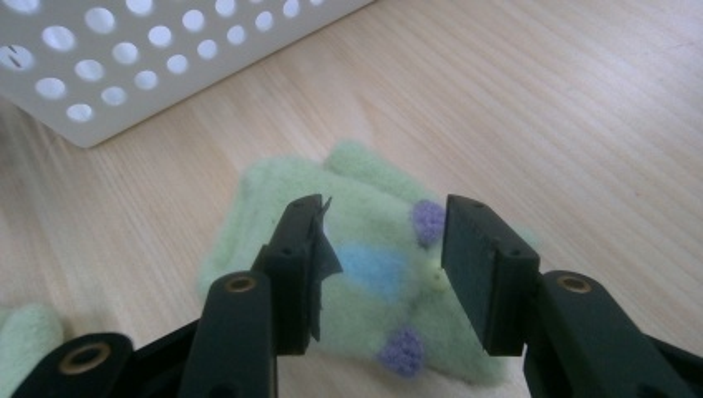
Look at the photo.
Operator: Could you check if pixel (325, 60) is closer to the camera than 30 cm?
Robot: yes
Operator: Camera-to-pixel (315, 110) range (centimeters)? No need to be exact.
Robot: 18
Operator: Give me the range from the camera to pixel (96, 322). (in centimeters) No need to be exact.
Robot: 14
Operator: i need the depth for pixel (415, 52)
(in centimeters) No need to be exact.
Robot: 19
